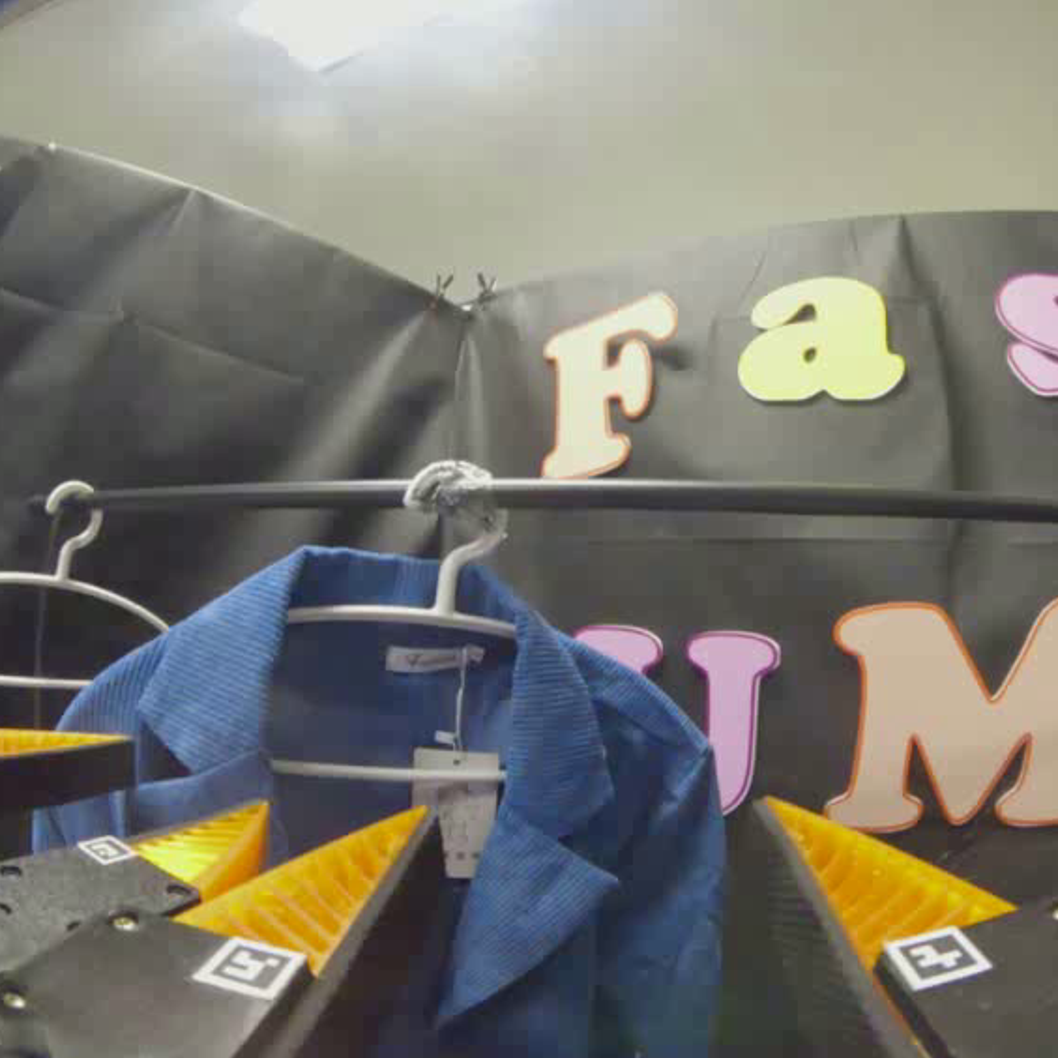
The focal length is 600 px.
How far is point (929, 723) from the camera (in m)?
0.558
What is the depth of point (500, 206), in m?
1.182
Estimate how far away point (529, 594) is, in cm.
91.2
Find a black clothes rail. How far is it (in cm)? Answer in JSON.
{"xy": [667, 497], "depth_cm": 31.3}
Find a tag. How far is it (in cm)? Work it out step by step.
Pixel: (409, 660)
Opposite edges: (386, 660), (480, 660)
Size in pixels = 480 - 386 = 94 px
Actual size ~ 5.1 cm
Depth = focal length * actual size / size in pixels = 600 * 5.1 / 94 = 32.6 cm
